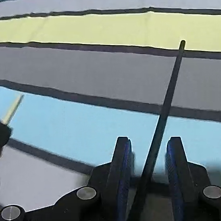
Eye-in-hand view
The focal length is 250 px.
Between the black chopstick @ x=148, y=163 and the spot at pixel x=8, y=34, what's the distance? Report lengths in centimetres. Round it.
24 centimetres
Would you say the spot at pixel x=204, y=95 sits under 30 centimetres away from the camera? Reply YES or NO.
YES
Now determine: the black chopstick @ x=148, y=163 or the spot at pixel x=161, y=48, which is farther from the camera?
the spot at pixel x=161, y=48
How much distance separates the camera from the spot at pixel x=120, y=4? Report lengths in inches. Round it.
9 inches
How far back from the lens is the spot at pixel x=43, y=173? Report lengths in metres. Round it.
0.17 metres
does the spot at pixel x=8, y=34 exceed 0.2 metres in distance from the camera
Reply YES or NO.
YES
